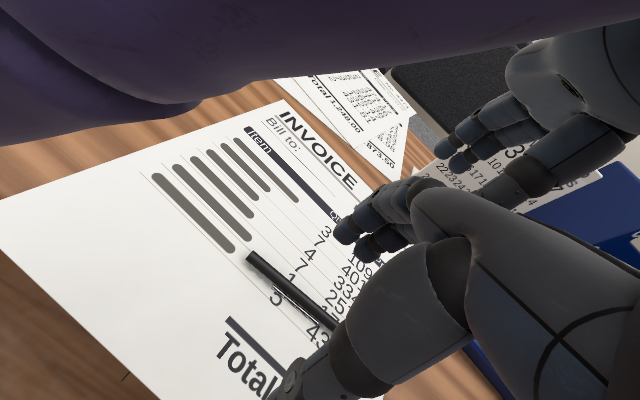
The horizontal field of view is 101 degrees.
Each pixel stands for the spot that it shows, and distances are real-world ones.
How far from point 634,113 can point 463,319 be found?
0.116 metres

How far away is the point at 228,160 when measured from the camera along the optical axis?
16.60 inches

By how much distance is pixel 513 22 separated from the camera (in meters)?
0.038

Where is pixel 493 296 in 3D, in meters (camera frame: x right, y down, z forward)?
(0.034, 0.019, 0.052)

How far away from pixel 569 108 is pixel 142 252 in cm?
36.9

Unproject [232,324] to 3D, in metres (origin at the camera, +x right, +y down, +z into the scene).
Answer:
(-0.099, 0.140, 0.301)

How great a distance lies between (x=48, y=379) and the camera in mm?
688

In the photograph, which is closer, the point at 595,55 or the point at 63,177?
the point at 595,55

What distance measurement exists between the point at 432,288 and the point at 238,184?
1.241 feet

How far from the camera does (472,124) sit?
211mm

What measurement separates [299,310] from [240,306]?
0.079 meters

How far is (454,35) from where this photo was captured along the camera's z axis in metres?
0.041

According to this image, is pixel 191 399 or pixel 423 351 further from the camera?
pixel 191 399

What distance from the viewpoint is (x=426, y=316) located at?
64 mm

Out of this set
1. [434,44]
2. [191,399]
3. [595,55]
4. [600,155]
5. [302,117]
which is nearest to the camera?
[434,44]

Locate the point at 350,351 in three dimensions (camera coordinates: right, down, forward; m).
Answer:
(0.009, 0.044, 0.078)

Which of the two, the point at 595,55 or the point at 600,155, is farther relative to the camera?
the point at 600,155

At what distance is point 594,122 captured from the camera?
12.3cm

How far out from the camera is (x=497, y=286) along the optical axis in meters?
0.052

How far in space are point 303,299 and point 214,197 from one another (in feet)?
0.607

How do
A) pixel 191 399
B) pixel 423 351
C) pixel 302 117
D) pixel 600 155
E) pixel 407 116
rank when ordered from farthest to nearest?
pixel 407 116
pixel 302 117
pixel 191 399
pixel 600 155
pixel 423 351

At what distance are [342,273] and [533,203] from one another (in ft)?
1.848

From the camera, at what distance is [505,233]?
60 millimetres
